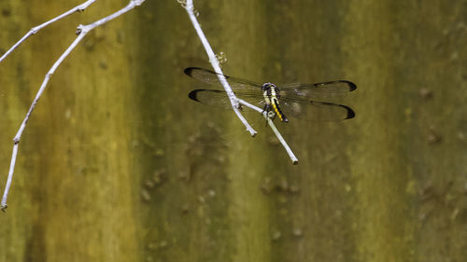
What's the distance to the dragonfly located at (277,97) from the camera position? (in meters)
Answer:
0.431 m
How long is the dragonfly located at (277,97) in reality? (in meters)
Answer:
0.086 m
